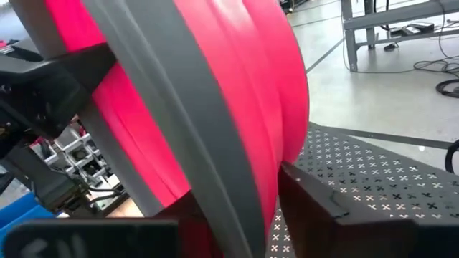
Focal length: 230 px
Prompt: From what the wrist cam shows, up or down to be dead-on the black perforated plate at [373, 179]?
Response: down

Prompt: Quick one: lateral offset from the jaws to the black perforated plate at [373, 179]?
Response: right: 14.0 centimeters

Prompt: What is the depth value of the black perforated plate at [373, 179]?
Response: 24.3 centimeters

